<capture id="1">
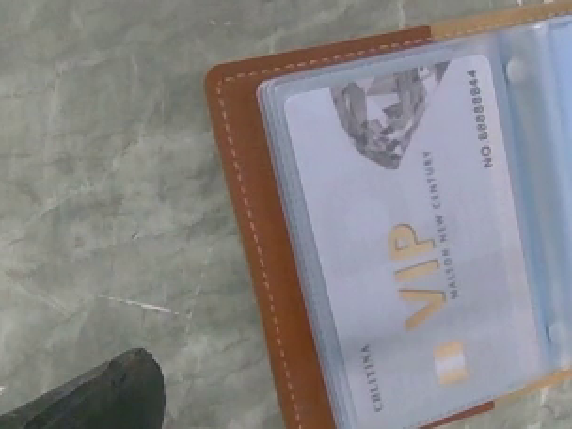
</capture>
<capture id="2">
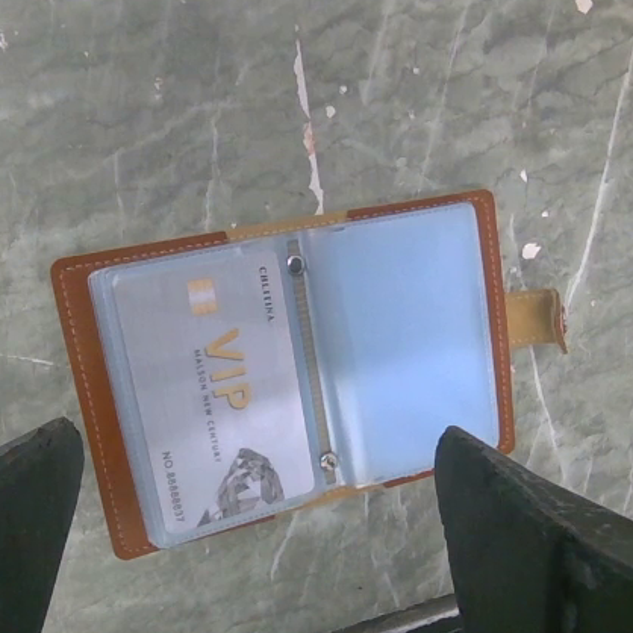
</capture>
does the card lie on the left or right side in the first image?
Right.
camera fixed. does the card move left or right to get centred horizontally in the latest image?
Right.
